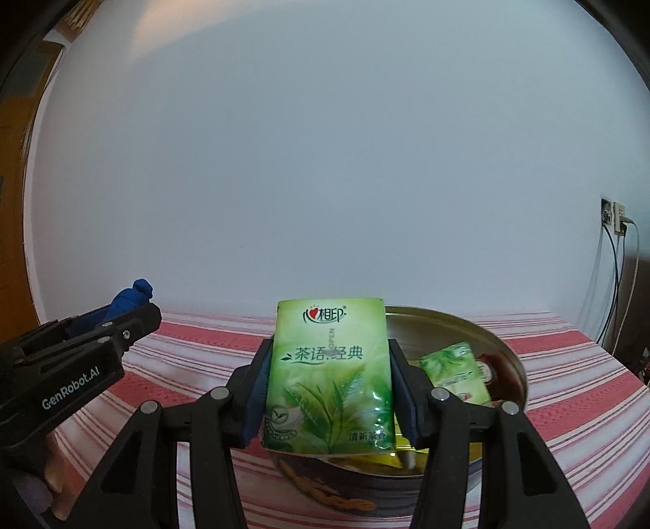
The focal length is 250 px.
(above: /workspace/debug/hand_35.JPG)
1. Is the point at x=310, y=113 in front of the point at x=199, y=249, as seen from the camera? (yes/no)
yes
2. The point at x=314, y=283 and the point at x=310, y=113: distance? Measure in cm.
30.3
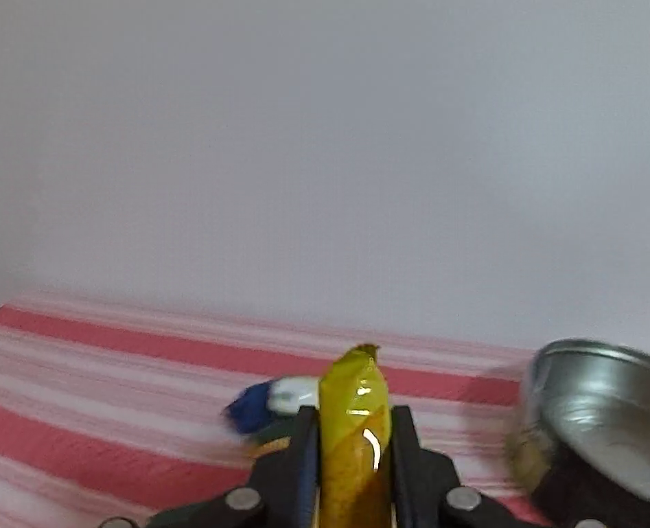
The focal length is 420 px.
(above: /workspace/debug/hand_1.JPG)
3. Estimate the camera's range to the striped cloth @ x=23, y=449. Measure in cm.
26.4
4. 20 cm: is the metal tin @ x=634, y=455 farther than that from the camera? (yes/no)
yes
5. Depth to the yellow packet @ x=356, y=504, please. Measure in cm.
9.1
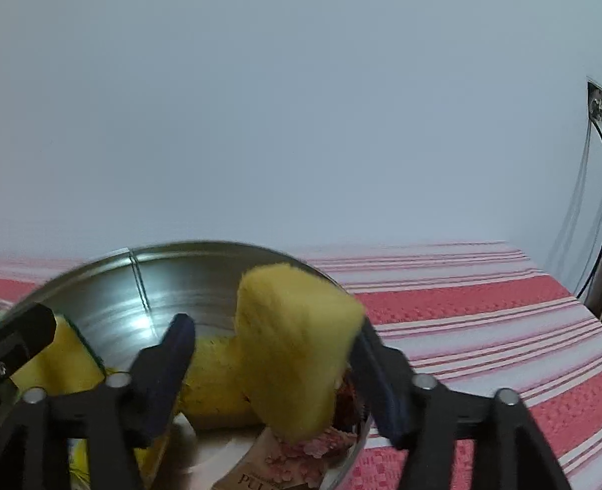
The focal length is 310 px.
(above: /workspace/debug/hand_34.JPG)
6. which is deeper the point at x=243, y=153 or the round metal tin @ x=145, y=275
point at x=243, y=153
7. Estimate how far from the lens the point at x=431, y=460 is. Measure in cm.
5.0
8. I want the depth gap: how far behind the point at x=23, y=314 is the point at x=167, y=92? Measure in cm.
22.0
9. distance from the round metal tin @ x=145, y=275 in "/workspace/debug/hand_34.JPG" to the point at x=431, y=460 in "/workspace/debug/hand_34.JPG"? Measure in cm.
25.9
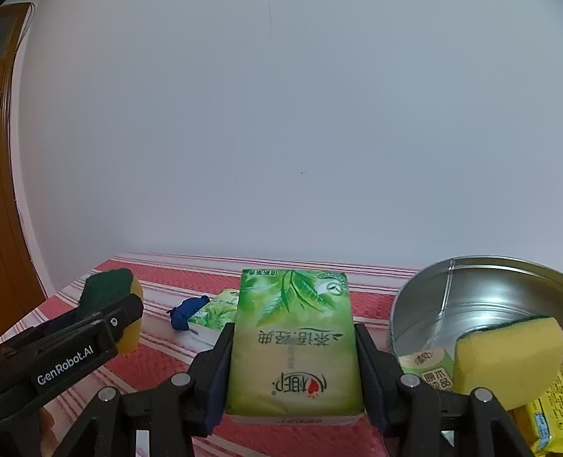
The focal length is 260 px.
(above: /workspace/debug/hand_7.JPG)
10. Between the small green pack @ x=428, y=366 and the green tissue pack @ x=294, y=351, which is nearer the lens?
green tissue pack
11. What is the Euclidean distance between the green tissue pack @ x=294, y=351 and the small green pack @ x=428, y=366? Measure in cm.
12.9
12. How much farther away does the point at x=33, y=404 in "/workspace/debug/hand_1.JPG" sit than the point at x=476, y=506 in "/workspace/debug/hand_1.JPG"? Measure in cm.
24.6
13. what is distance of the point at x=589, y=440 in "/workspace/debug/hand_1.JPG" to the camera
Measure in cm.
33.8
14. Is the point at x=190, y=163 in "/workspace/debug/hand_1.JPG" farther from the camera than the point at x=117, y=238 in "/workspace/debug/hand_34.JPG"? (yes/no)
yes
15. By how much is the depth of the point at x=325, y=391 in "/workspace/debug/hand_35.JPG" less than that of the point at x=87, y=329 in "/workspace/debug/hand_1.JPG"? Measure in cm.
35.0
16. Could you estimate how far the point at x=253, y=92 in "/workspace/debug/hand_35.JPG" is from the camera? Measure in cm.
35.2
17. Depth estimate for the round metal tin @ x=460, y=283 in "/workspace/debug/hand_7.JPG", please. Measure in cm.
21.9
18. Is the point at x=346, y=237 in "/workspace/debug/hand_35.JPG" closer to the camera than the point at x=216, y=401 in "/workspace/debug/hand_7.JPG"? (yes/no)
no
